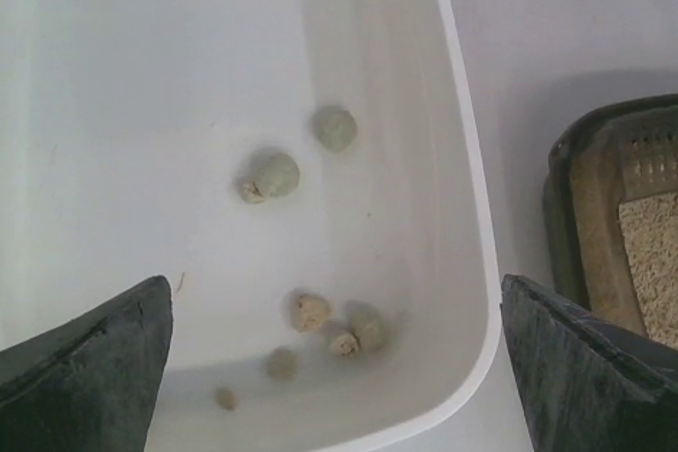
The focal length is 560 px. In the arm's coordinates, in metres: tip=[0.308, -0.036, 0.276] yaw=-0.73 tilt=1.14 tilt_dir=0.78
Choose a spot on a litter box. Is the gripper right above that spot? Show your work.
Litter box: at (120, 36)
Spot straight below the gripper: (294, 339)
Error right in the image ≈ -0.139 m
Error up in the image ≈ 0.229 m
Image right, in the arm's axes = (cos(yaw), sin(yaw)) = (cos(-0.73), sin(-0.73)) = (0.745, -0.667)
Image up, in the arm's axes = (-sin(yaw), cos(yaw)) = (0.667, 0.745)
Move = error right × image right + error up × image up = -0.139 × (0.745, -0.667) + 0.229 × (0.667, 0.745) = (0.049, 0.263) m
Goal = tip + move = (0.308, -0.036) + (0.049, 0.263) = (0.357, 0.227) m
Length of the move = √(0.049² + 0.263²) = 0.268 m
Lined up (within 0.02 m)? 0.268 ≥ 0.02, so no
